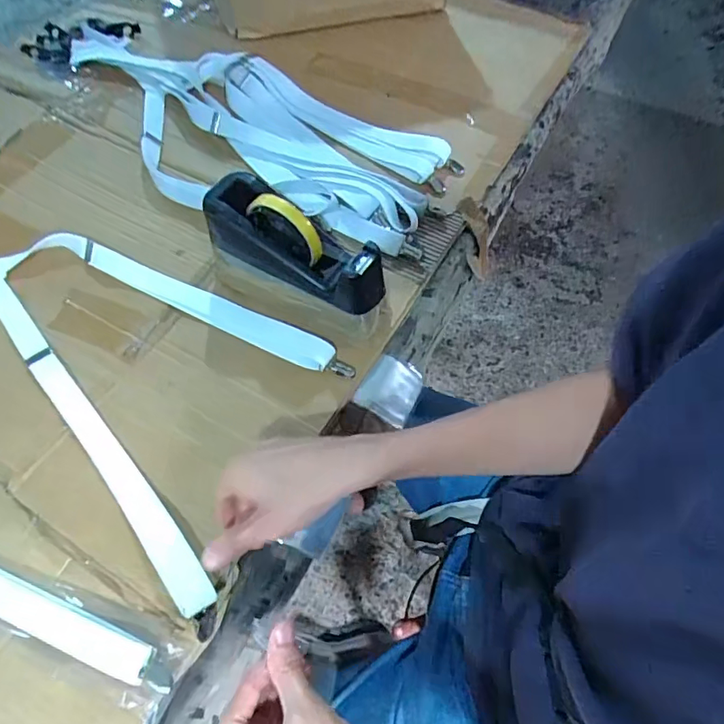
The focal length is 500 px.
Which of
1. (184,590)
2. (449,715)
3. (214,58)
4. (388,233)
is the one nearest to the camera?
(184,590)

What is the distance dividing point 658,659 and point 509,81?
0.865 m

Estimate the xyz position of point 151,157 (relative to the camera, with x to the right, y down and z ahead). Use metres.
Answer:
(-0.264, -0.257, 0.630)

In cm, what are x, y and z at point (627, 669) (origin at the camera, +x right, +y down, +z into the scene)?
(13.3, 15.5, 25.2)

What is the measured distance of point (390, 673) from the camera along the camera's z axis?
1.665 ft

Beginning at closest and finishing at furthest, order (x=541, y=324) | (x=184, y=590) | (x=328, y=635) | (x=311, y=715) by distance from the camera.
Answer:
(x=311, y=715) < (x=184, y=590) < (x=328, y=635) < (x=541, y=324)

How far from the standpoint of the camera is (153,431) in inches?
19.13

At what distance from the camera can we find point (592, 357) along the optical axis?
142.1 centimetres

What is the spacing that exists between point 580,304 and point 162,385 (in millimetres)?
1342

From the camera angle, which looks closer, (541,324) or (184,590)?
(184,590)

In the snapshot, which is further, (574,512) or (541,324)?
(541,324)

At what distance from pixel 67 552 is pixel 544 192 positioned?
66.85 inches

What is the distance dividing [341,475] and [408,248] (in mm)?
323

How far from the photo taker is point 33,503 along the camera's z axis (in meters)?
0.441

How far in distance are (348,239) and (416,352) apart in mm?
160

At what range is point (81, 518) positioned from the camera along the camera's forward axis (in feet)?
1.443

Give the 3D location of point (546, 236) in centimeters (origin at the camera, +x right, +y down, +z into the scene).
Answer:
(59.6, -40.7, 162.6)

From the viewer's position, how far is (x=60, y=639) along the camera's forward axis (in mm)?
401

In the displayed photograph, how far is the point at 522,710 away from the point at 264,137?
2.186 feet

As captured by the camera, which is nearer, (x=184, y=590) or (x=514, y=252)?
(x=184, y=590)

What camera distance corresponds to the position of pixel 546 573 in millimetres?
399

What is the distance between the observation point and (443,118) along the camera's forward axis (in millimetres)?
717

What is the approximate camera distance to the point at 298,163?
62.5 cm
